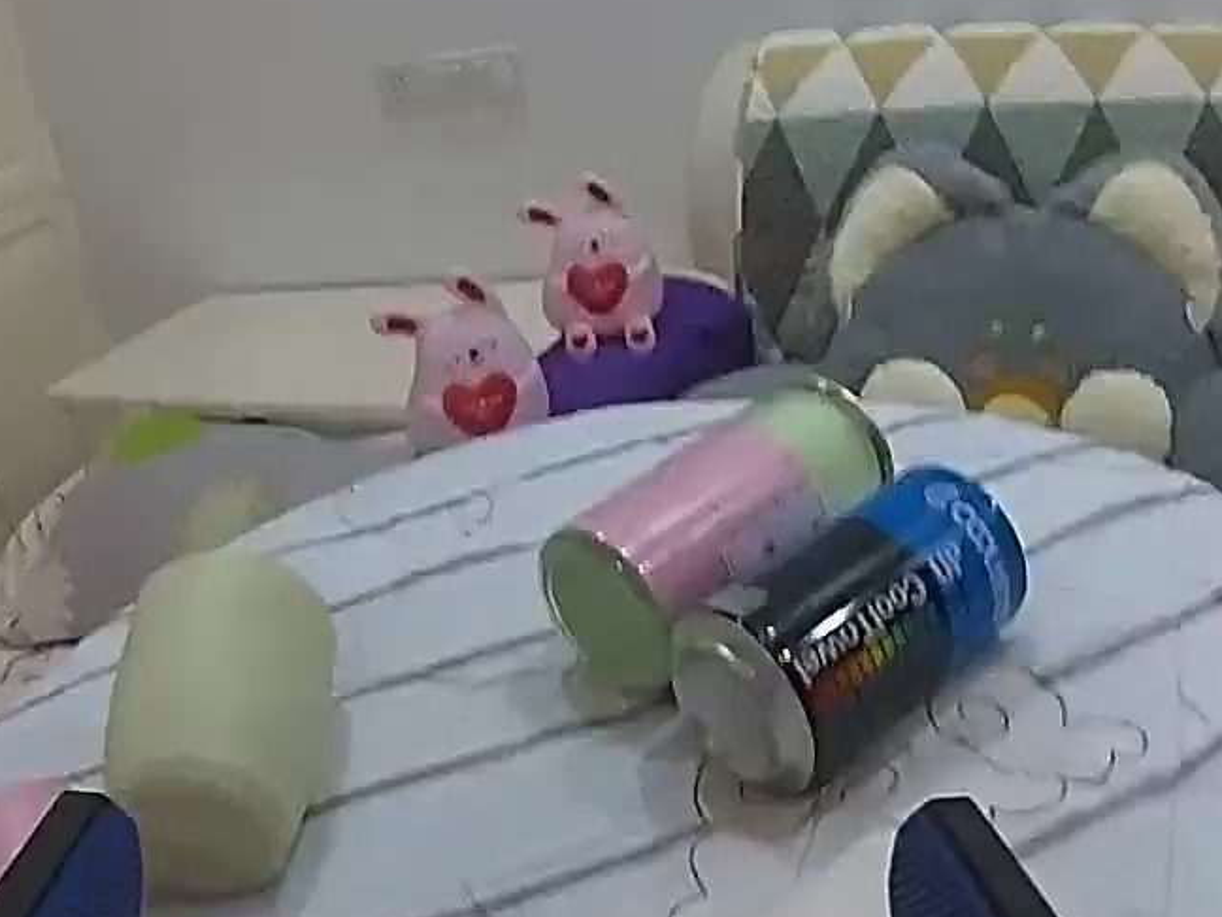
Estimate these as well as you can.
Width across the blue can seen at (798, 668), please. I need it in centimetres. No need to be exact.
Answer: For the blue can seen at (798, 668), the width is 6 centimetres.
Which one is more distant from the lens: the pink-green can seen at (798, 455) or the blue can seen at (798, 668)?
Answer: In this photo, of the pink-green can seen at (798, 455) and the blue can seen at (798, 668), the more distant one is the pink-green can.
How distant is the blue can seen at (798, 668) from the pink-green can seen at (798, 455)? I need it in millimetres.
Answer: In the real scene, the pink-green can seen at (798, 455) and the blue can seen at (798, 668) are separated by 118 millimetres, point to point.
